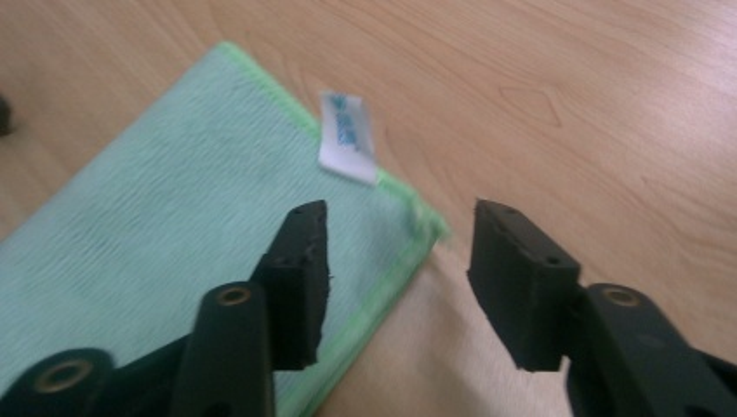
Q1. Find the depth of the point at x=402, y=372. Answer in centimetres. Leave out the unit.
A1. 12.3

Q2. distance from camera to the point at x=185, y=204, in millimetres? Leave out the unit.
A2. 151

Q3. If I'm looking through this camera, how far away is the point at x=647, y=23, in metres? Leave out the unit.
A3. 0.187

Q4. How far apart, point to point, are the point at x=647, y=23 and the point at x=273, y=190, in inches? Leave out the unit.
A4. 7.9

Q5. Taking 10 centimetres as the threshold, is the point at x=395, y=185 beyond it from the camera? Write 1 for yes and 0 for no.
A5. 1

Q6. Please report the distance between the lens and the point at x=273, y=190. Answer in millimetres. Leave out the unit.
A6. 153

